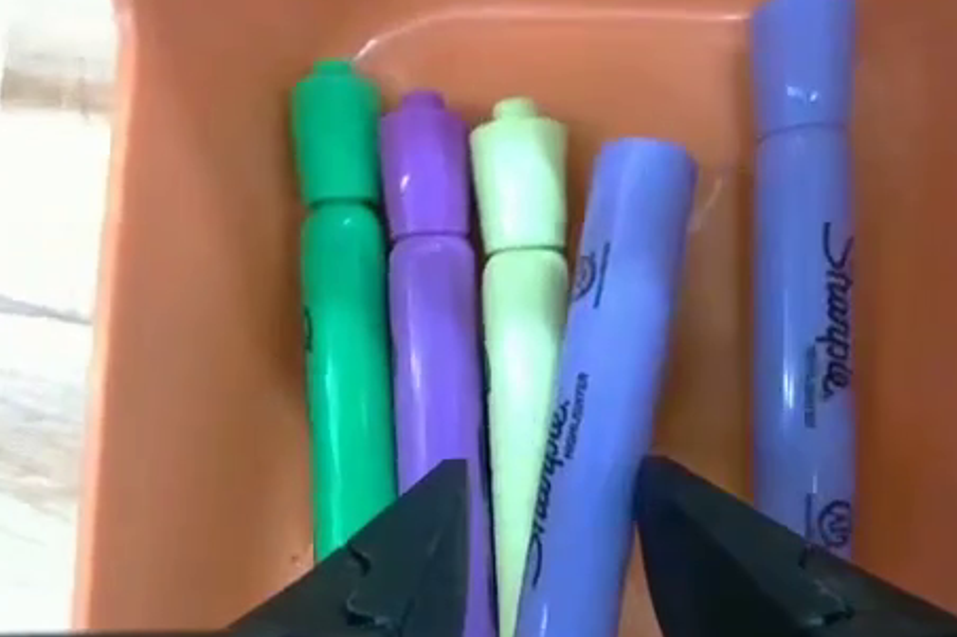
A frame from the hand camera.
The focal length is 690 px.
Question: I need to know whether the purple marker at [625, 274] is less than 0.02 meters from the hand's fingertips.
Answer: No.

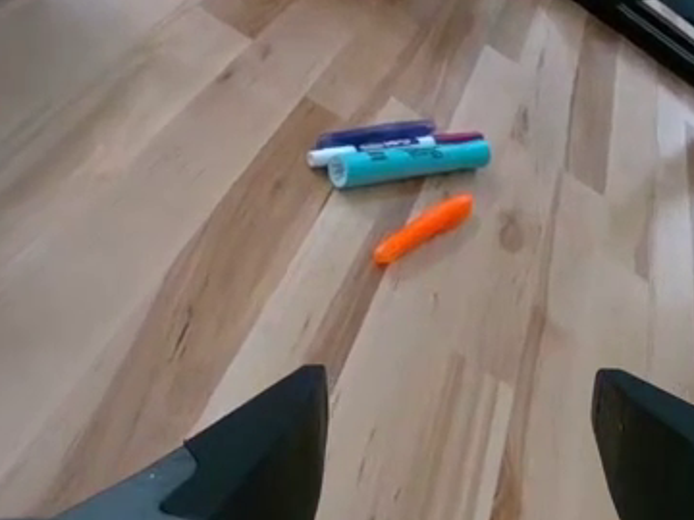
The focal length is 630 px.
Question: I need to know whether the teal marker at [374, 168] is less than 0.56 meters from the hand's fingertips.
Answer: Yes.

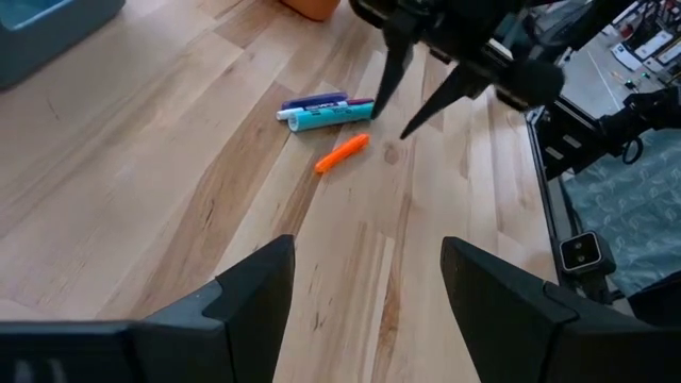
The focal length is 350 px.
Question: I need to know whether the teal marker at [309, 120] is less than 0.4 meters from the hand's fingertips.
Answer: Yes.

